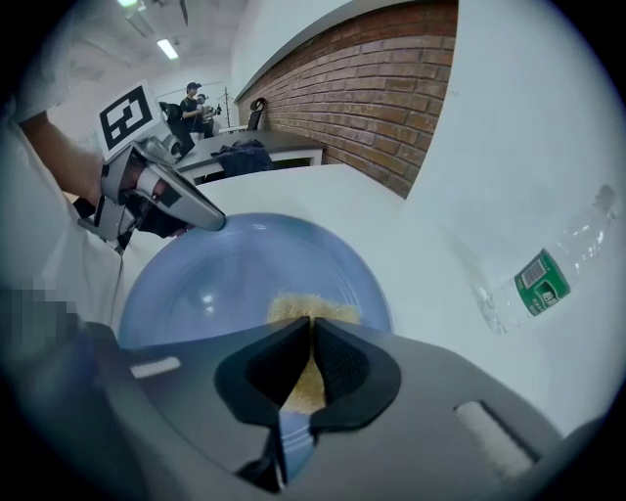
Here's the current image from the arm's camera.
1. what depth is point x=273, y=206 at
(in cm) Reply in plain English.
Point x=273, y=206 appears at a camera distance of 26.3 cm.
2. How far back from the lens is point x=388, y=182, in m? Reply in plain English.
Point x=388, y=182 appears at a camera distance of 0.539 m.
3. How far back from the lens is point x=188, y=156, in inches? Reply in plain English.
The camera is separated from point x=188, y=156 by 25.6 in.
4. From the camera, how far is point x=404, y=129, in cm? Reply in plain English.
Point x=404, y=129 appears at a camera distance of 39.1 cm.
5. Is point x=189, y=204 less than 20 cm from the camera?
yes
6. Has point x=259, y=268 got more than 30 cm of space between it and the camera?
no
